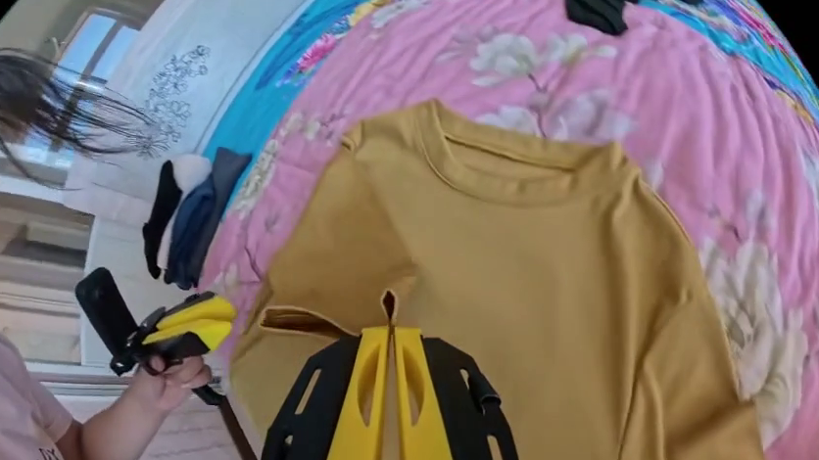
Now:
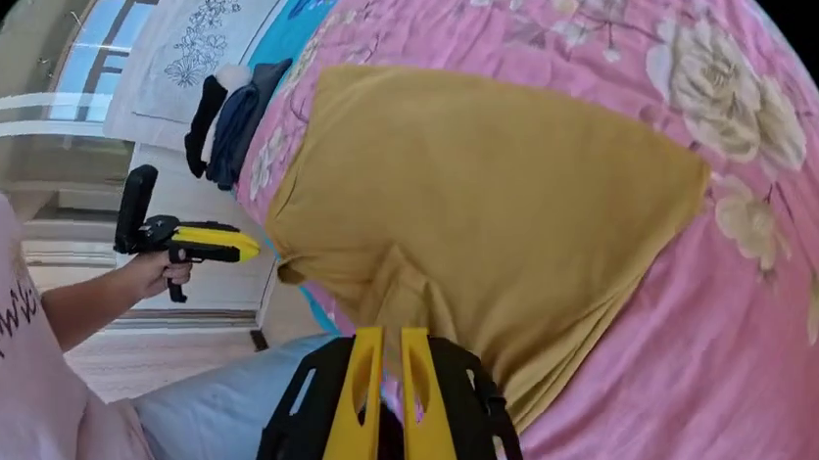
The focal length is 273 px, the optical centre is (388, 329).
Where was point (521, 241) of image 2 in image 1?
out of view
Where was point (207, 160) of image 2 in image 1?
[163, 265]
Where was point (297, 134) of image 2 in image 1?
[252, 286]
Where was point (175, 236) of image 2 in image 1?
moved
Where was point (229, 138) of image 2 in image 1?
[187, 241]
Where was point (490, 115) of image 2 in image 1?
hidden
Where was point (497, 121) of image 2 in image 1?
hidden
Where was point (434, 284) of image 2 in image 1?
out of view
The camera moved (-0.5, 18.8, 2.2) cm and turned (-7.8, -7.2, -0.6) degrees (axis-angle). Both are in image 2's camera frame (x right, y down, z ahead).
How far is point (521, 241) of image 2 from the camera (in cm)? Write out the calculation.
Match in image 1: out of view, so can't triangulate
Estimated depth ≈ 16.1 cm
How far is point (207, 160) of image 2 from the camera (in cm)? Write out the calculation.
Match in image 1: (163, 265)
Lens distortion: too large to triangulate
Estimated depth ≈ 50.2 cm
